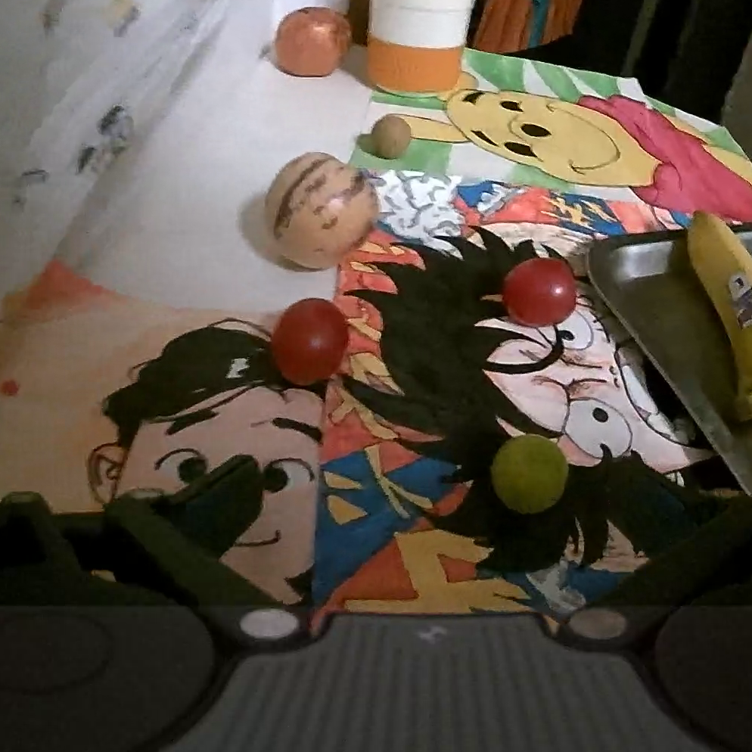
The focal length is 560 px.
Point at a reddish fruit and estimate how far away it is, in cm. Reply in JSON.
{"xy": [539, 287], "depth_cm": 23.7}
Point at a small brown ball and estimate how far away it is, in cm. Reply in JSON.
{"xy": [392, 134], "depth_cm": 33.6}
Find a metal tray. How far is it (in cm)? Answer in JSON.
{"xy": [644, 277], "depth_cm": 29.5}
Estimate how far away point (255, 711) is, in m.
0.043
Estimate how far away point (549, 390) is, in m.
0.224
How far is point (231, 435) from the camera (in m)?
0.182
